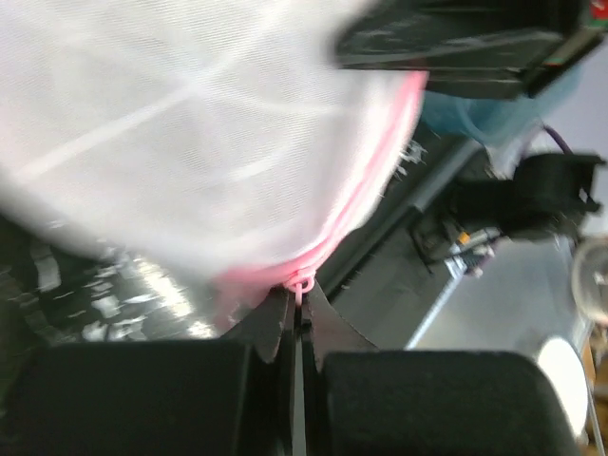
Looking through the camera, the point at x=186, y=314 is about 27.2 centimetres away.
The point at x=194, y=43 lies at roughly 15.0 centimetres from the camera.
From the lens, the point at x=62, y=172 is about 18.1 centimetres away.
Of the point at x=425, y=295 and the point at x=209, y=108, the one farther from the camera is the point at x=425, y=295.
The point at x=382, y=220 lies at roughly 40.7 centimetres from the camera.
